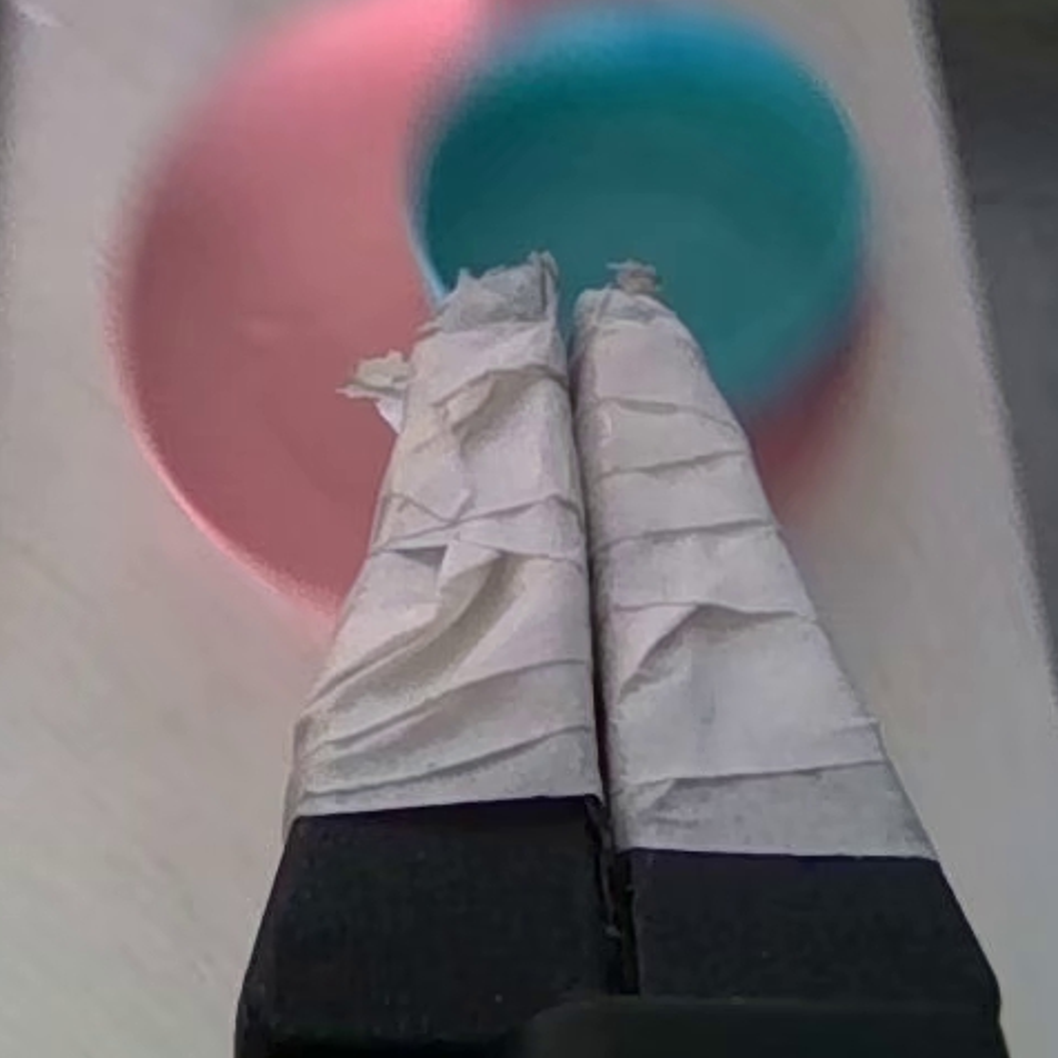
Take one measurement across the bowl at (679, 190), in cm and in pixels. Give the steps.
True span ≈ 11.6 cm
Edge pixels: (441, 104), (863, 257)
Span in the image = sqrt((863 - 441)^2 + (257 - 104)^2) = 449 px
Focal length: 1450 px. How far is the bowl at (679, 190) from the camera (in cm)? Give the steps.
Depth = focal length * true span / span in the image = 1450 * 11.6 / 449 = 37.5 cm
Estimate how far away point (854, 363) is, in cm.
40.3
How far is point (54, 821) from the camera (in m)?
0.377
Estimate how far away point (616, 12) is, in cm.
38.3
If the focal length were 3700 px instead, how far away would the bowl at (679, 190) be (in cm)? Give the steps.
Depth = focal length * true span / span in the image = 3700 * 11.6 / 449 = 95.6 cm
